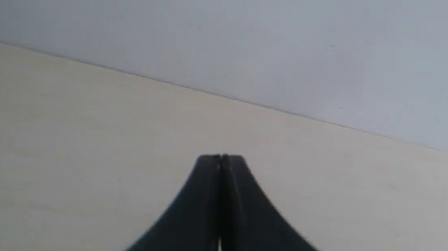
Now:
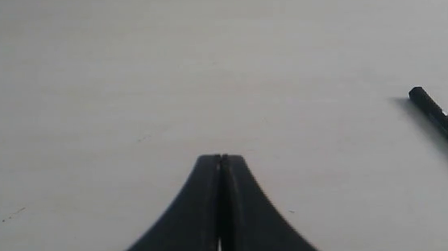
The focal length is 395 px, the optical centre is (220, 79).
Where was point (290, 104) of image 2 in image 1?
out of view
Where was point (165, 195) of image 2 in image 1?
out of view
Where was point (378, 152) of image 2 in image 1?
out of view
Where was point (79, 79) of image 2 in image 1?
out of view
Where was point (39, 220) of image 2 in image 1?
out of view
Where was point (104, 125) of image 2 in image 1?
out of view
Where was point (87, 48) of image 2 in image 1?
out of view
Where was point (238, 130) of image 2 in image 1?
out of view
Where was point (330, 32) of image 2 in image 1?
hidden
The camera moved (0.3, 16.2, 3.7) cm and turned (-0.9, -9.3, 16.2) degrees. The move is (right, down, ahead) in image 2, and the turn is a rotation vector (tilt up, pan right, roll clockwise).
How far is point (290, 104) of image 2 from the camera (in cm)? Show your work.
Match in image 1: out of view, so can't triangulate
Estimated depth ≈ 42.2 cm
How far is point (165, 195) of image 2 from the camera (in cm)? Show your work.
Match in image 1: out of view, so can't triangulate
Estimated depth ≈ 32.1 cm
